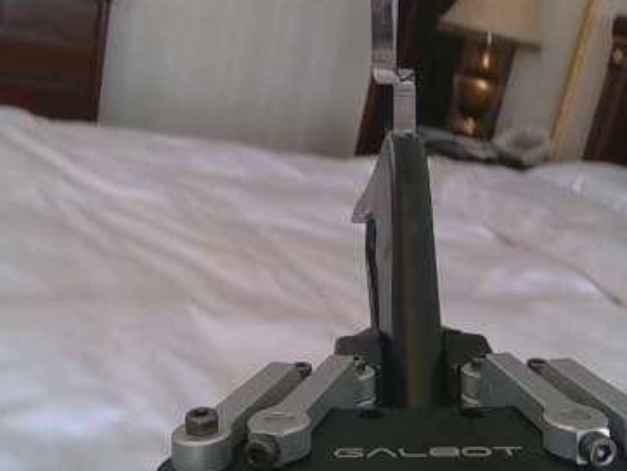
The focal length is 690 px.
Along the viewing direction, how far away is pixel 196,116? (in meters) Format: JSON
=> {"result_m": 3.698}
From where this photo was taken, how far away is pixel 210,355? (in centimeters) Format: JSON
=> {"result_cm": 71.6}
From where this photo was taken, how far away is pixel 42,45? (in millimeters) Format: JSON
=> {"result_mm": 2814}
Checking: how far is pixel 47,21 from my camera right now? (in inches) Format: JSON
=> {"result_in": 109.7}
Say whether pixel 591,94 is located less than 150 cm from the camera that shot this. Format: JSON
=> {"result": false}
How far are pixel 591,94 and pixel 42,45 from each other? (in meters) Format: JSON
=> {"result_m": 2.203}
